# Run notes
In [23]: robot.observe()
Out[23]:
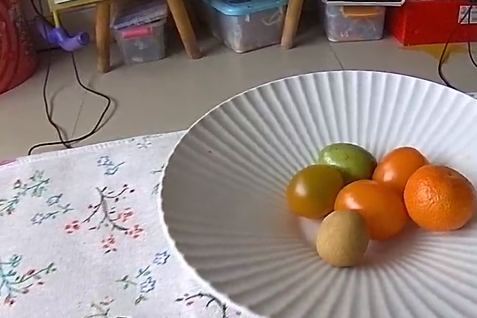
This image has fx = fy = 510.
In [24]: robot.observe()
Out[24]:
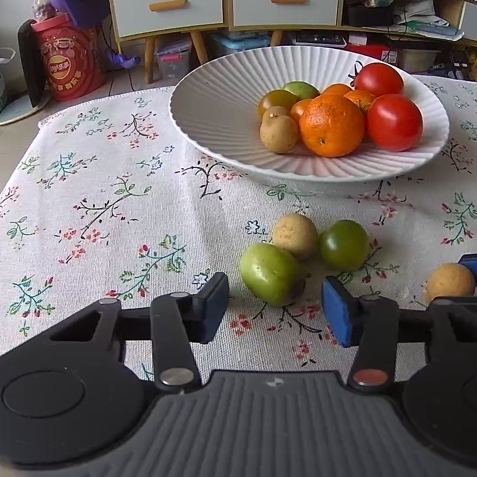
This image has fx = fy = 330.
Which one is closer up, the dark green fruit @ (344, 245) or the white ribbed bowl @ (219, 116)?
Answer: the dark green fruit
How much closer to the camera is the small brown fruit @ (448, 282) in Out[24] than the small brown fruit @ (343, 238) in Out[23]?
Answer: 10.6 centimeters
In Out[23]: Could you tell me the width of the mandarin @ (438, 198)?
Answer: 3.6 centimeters
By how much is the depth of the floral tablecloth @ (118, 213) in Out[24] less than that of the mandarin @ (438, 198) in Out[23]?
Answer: 4.1 centimeters
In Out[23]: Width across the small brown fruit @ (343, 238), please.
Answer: 2.5 centimeters
